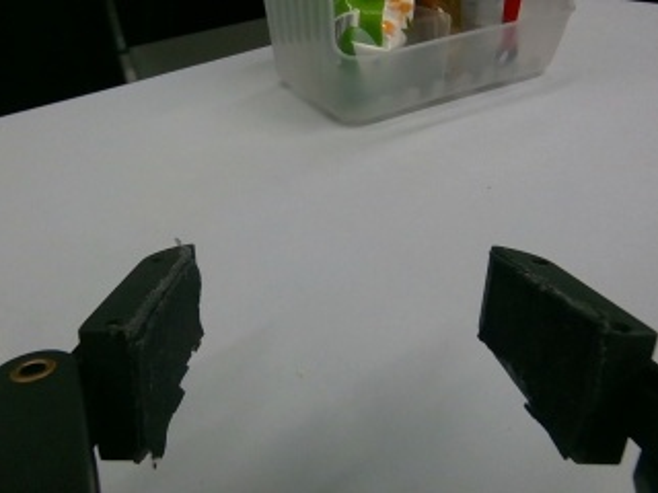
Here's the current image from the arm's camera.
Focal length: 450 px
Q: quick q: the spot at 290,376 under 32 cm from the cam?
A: yes
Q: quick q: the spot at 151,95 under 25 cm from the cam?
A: no
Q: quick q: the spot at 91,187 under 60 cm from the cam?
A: yes
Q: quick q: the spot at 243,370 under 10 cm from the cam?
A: no
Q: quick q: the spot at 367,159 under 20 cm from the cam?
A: no
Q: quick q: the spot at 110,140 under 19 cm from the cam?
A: no
